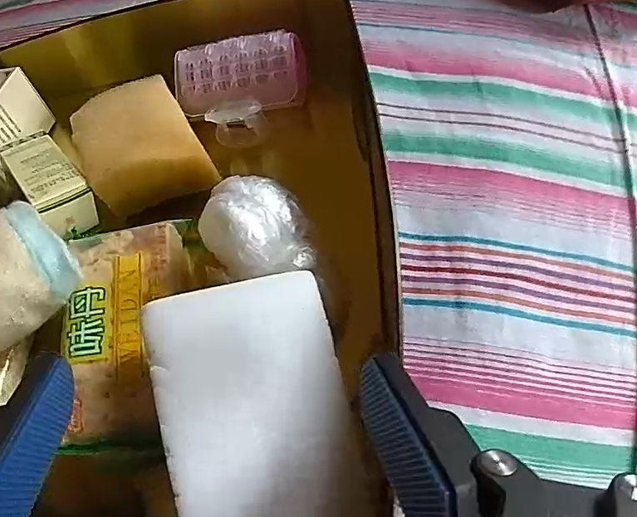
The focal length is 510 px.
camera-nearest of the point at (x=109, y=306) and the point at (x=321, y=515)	The point at (x=321, y=515).
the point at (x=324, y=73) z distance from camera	27.5 cm.
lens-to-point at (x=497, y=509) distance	7.2 cm.
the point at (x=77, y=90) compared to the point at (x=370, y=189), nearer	The point at (x=370, y=189).
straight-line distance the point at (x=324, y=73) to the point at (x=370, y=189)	8.6 cm.
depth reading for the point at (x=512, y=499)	7.2 cm.
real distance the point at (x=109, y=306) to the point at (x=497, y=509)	16.0 cm.
